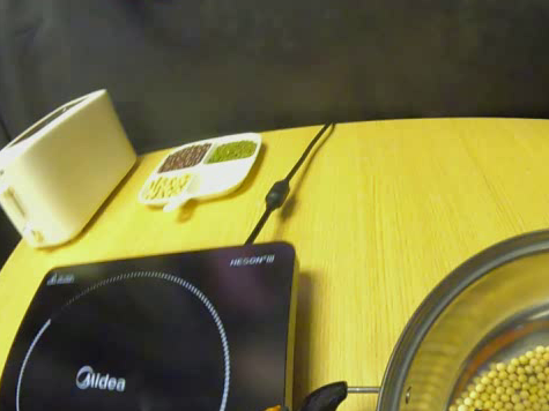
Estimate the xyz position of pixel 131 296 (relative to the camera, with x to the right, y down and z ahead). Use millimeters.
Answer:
(-111, 69, 255)

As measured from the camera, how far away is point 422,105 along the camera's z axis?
0.475 metres

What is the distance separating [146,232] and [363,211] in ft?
0.799

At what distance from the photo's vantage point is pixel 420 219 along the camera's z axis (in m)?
0.308

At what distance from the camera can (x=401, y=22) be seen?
0.396 m

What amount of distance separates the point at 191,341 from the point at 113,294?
9.4 cm

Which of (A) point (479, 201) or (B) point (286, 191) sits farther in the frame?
(B) point (286, 191)

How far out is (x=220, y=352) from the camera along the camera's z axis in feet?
0.639

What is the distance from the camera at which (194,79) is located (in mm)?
511

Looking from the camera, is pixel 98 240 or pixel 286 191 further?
pixel 98 240

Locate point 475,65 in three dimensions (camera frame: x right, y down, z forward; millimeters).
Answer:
(246, -227, 410)

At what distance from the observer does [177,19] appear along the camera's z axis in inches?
17.42

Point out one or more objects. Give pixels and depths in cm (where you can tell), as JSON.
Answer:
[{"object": "white divided dish", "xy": [202, 167], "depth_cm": 47.2}, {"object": "induction cooktop", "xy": [142, 363], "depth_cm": 20.2}, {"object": "cream toaster", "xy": [59, 167]}]

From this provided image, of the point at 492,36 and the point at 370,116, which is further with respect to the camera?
the point at 370,116

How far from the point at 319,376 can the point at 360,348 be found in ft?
0.116

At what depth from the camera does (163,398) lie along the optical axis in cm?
17.8

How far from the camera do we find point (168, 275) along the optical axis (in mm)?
262

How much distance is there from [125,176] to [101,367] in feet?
1.335
